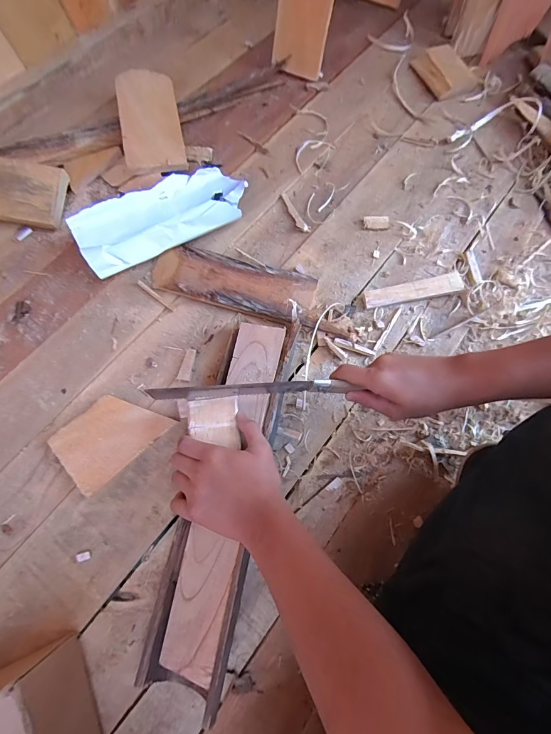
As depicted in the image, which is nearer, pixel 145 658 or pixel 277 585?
pixel 277 585

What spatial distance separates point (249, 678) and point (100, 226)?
61.8 centimetres

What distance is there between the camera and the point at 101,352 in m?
0.501

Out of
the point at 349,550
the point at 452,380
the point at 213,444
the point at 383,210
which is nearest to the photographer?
the point at 452,380

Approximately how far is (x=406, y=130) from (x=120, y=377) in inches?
26.00

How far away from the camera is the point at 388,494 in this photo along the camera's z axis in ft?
1.498

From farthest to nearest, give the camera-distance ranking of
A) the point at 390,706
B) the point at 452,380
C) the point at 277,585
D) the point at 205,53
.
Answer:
the point at 205,53, the point at 452,380, the point at 277,585, the point at 390,706

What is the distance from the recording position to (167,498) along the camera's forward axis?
17.46 inches

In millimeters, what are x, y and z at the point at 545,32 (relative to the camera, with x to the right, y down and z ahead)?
(511, -634, 665)

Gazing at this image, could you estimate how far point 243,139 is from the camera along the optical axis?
2.053 feet

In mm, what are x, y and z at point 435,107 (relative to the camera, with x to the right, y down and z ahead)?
(304, -494, 668)

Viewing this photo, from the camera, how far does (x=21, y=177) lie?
54.0cm

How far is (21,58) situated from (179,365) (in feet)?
2.088

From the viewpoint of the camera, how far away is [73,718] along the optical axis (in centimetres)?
34.0

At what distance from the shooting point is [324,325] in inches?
19.93

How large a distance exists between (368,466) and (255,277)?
314 mm

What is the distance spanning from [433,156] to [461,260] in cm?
22.0

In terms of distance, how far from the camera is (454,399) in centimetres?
35.5

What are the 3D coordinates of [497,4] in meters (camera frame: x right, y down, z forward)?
(0.411, -0.670, 0.648)

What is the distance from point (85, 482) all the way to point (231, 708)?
0.300 metres

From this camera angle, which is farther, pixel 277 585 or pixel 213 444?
pixel 213 444

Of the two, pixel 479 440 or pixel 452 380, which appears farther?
pixel 479 440

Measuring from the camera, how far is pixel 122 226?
523mm
